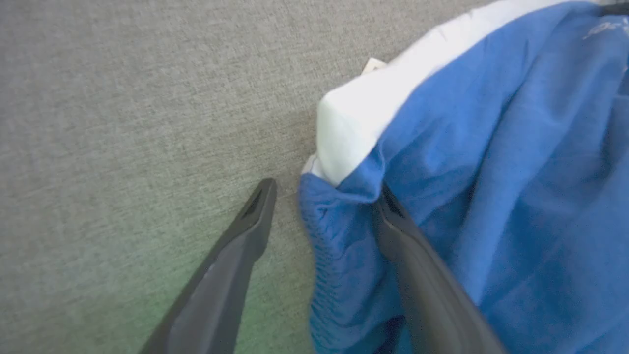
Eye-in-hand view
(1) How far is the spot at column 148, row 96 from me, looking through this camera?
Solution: 8.8 cm.
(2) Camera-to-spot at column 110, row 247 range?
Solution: 8.2 cm.
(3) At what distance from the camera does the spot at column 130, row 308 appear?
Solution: 8.2 cm.
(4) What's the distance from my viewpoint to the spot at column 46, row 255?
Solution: 7.7 cm.
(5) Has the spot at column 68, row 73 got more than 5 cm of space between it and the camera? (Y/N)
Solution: Y.
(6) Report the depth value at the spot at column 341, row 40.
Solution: 10.3 cm.
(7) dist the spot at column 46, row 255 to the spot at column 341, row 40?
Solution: 13.7 cm.
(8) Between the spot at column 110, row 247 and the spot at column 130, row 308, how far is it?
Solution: 2.3 cm.
